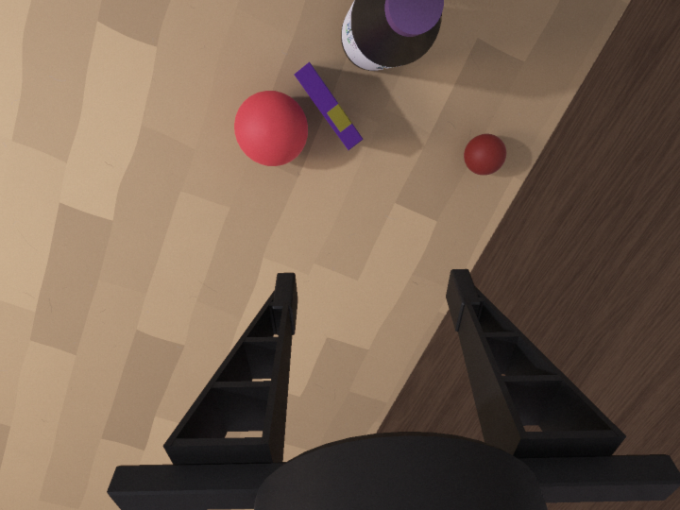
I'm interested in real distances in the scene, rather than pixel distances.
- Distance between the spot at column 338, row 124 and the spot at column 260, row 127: 0.066 meters
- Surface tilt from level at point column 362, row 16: 65 degrees
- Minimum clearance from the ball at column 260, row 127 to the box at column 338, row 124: 0.012 meters
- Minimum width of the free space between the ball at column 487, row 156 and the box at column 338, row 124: 0.106 meters
